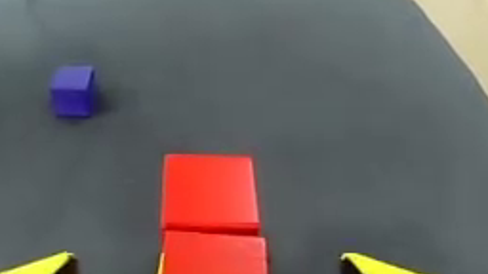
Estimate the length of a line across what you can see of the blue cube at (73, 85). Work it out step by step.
Real size: about 4.0 cm
Edges: (73, 67), (73, 117)
Apparent size = 117 - 67 = 50 px
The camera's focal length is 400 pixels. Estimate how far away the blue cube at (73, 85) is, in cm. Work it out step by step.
Depth = focal length * real size / apparent size = 400 * 4.0 / 50 = 32.0 cm
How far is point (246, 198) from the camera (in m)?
0.128
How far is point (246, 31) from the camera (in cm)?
43.2
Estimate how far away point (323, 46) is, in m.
0.426
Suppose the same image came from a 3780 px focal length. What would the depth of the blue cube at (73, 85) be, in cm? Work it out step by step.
Depth = focal length * real size / apparent size = 3780 * 4.0 / 50 = 302.4 cm
